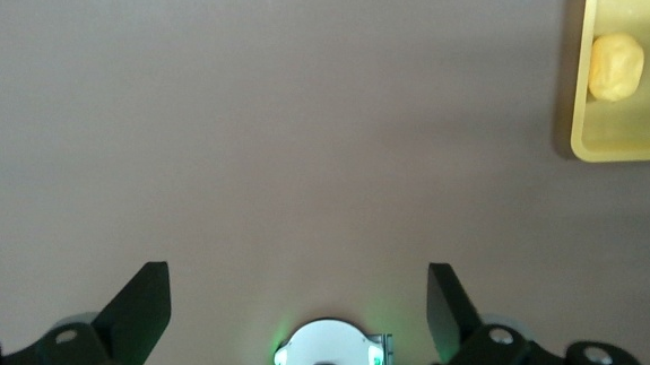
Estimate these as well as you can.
Along the viewing direction, how far away is the potato, in centimetres? Leave out the unit.
Answer:
57
Could you tell me how long the potato is in the real world, in centimetres? Leave out the unit.
Answer:
9
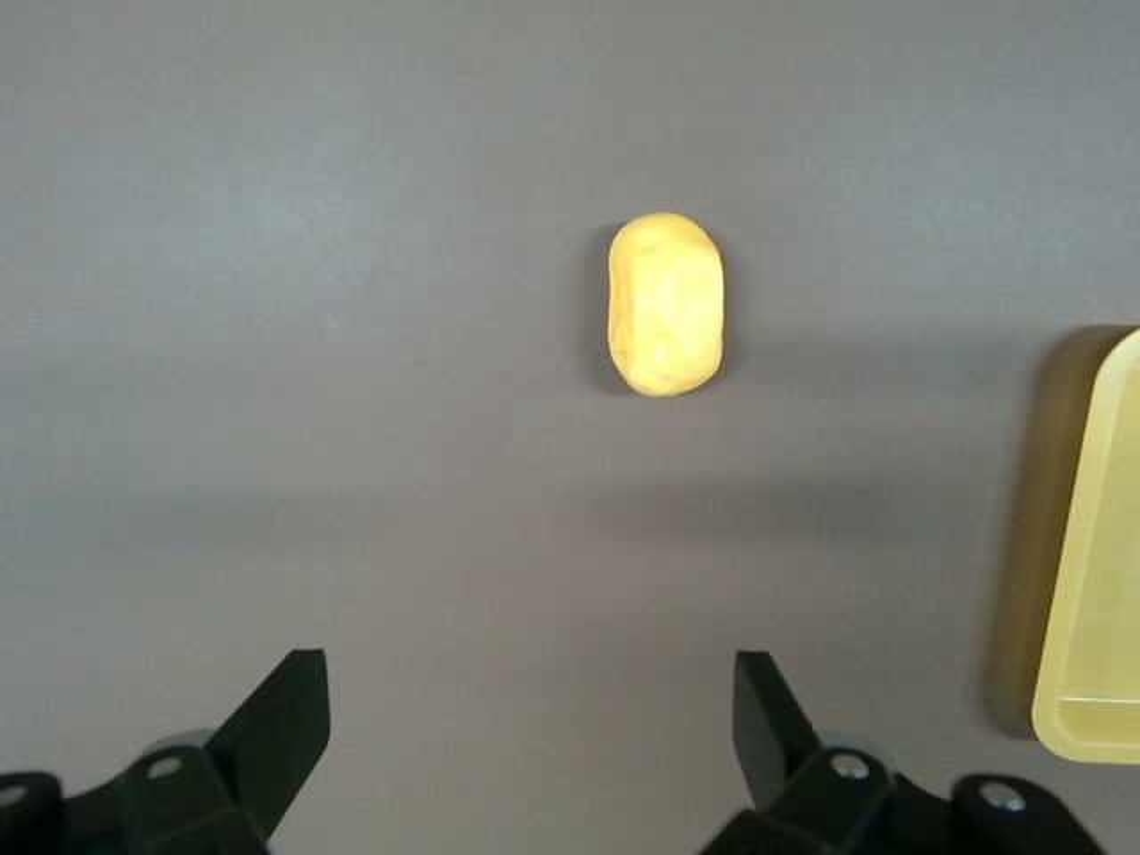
Along the viewing direction, how far away is the potato, in centimetres? Leave out the unit.
Answer:
33
